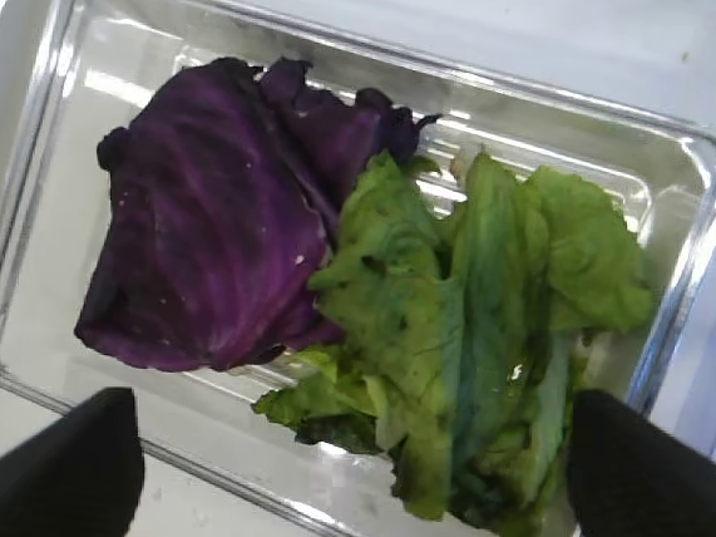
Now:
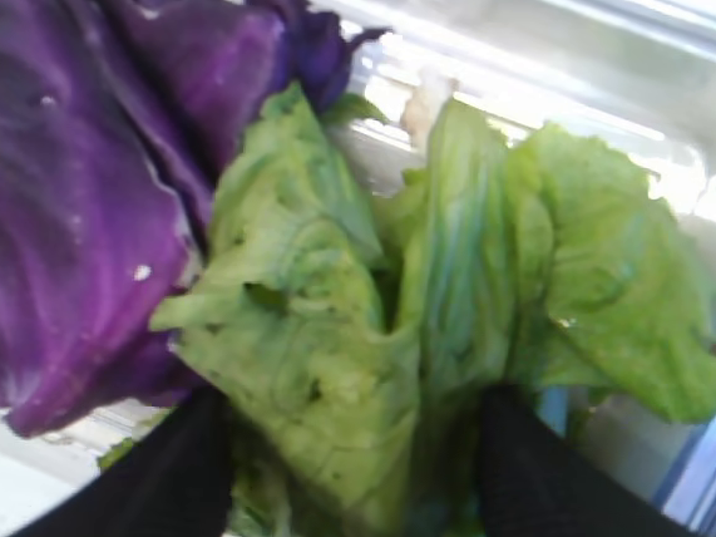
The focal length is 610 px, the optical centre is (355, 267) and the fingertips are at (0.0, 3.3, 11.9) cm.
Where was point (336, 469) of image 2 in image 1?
[415, 369]
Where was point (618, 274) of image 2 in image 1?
[589, 252]
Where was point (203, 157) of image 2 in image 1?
[332, 195]
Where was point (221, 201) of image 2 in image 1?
[343, 217]
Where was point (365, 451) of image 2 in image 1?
[432, 350]
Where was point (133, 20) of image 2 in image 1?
[292, 118]
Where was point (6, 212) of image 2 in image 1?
[222, 226]
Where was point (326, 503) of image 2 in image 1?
[410, 389]
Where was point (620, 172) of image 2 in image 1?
[591, 194]
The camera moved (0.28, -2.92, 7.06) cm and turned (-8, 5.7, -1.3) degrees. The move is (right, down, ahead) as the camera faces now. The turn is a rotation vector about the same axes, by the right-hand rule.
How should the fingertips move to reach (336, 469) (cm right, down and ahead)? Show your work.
Same point in image 1: (415, 369)
Lens distortion: small
With the camera's turn undone = (415, 369) rotated by (8, -5.7, 1.3) degrees = (352, 283)
Parallax in y = 283 - 469 = -186 px
Pixels from centre = 283 - 267 = 16 px
Depth = (focal length · move down - pixels from centre · move ahead) / parallax = (610 · (-2.92) - 16 · 7.06) / (-186) = (-1781.2 - 112.96) / (-186) = -1894.16 / (-186) = 10.2 cm
Right of the camera = (x - centre x) · depth / focal length = (336 - 355) · 10.2 / 610 = -0.3 cm
Down from the camera = (y - centre y) · depth / focal length = (469 - 267) · 10.2 / 610 = 3.4 cm
From the fingertips = (right, down, depth) - fingertips = (-0.3, 3.4, 10.2) - (0.0, 3.3, 11.9) = (-0.3, 0.1, -1.7) cm
Between the fingers? yes
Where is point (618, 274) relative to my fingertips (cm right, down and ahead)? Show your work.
Same point in image 1: (589, 252)
Lens distortion: small
With the camera's turn undone = (589, 252) rotated by (8, -5.7, 1.3) degrees = (525, 172)
Parallax in y = 172 - 274 = -102 px
Pixels from centre = 172 - 267 = -95 px
Depth = (focal length · move down - pixels from centre · move ahead) / parallax = (610 · (-2.92) - (-95) · 7.06) / (-102) = (-1781.2 - (-670.7)) / (-102) = -1110.5 / (-102) = 10.9 cm
Right of the camera = (x - centre x) · depth / focal length = (618 - 355) · 10.9 / 610 = 4.7 cm
Down from the camera = (y - centre y) · depth / focal length = (274 - 267) · 10.9 / 610 = 0.1 cm
From the fingertips = (right, down, depth) - fingertips = (4.7, 0.1, 10.9) - (0.0, 3.3, 11.9) = (4.7, -3.2, -1.0) cm
Between the fingers? no
